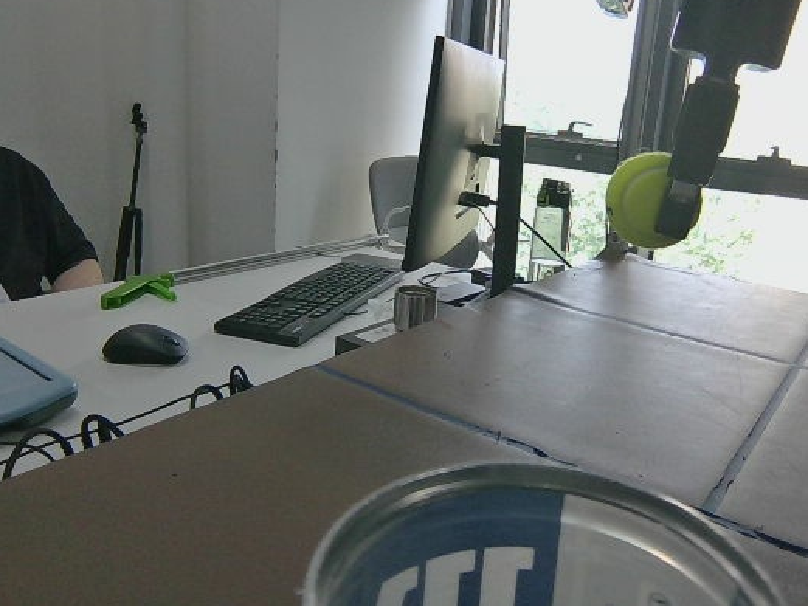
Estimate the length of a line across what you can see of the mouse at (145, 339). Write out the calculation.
Actual size ≈ 5.4 cm
Edges: (144, 363), (146, 324)
Apparent size = √((146 − 144)² + (363 − 324)²) = 39 px
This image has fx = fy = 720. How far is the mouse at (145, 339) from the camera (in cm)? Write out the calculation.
Depth = focal length × actual size / apparent size = 720 × 5.4 / 39 = 99.7 cm
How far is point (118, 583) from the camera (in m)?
0.408
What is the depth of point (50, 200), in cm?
151.8
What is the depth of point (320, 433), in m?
0.600
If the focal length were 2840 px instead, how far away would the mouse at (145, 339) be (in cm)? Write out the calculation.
Depth = focal length × actual size / apparent size = 2840 × 5.4 / 39 = 393.2 cm
